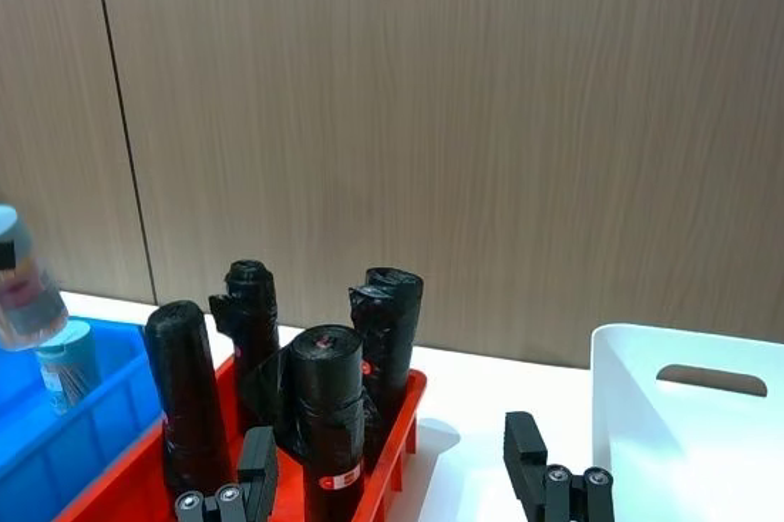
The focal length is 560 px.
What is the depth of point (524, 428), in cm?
14.8
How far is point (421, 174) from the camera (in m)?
0.585
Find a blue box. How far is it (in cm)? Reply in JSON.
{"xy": [7, 462], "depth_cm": 37.4}
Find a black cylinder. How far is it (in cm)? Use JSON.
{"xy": [195, 445], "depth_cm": 38.6}
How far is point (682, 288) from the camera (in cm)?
54.4
